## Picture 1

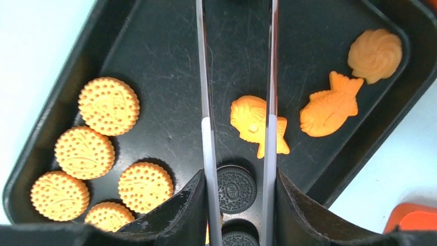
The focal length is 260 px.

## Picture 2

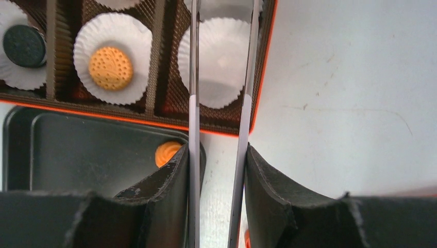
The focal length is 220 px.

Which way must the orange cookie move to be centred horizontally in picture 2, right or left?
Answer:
right
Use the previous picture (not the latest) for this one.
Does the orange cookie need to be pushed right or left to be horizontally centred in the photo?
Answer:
right
